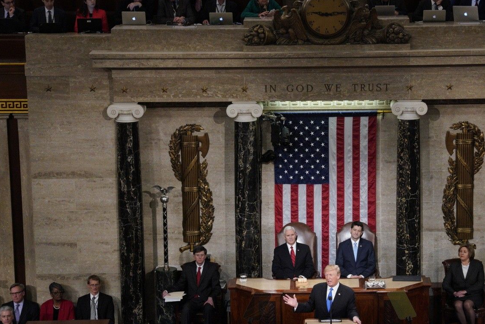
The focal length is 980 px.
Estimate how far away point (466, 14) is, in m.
14.586
